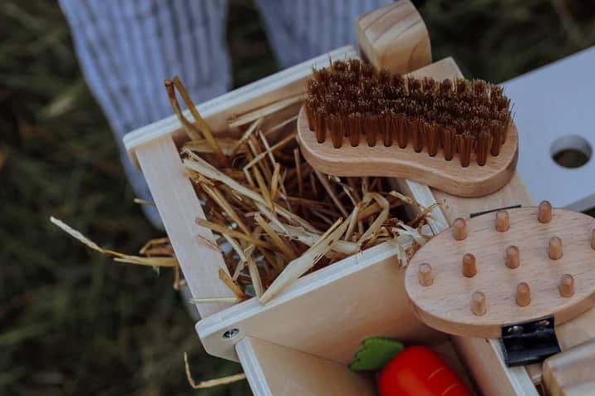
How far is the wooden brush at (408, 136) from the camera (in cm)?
77.6
